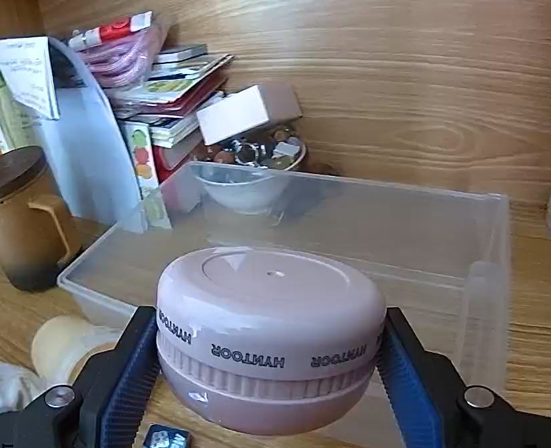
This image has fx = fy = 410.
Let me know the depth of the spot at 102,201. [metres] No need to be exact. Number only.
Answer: 0.41
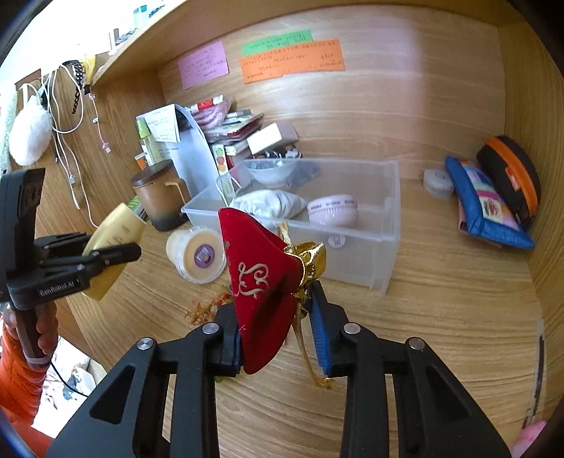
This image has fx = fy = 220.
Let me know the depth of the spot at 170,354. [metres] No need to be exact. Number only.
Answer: 0.06
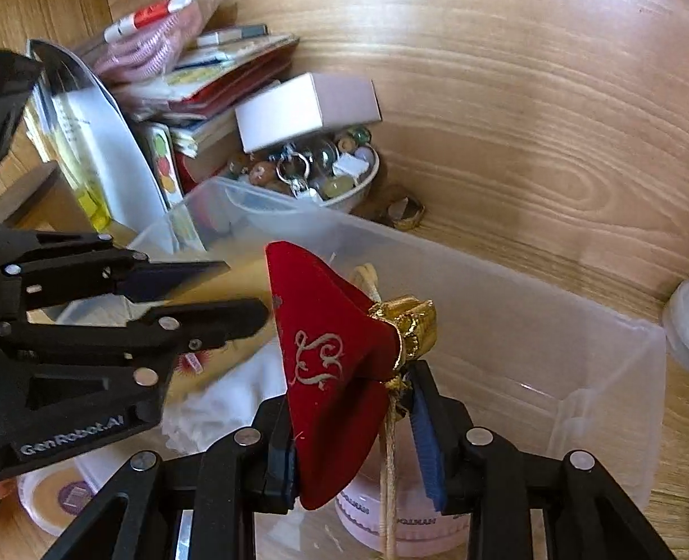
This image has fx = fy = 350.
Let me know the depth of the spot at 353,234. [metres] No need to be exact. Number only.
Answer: 0.16
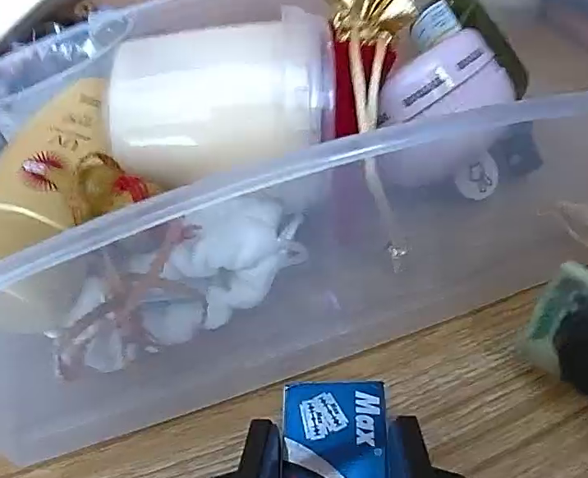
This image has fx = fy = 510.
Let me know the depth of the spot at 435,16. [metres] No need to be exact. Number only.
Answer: 0.21
